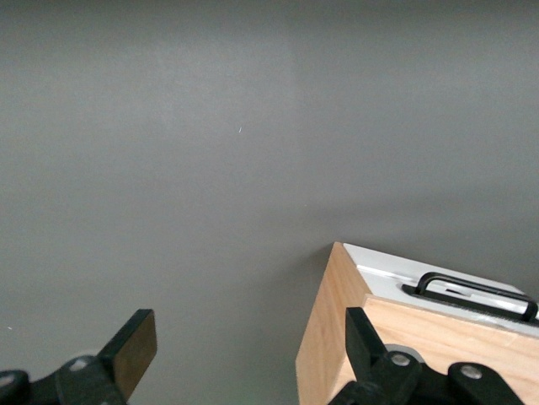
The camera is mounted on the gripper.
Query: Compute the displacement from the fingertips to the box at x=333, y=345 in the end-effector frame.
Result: It needs 3.7 inches to the right, 6.0 inches down and 10.6 inches forward.
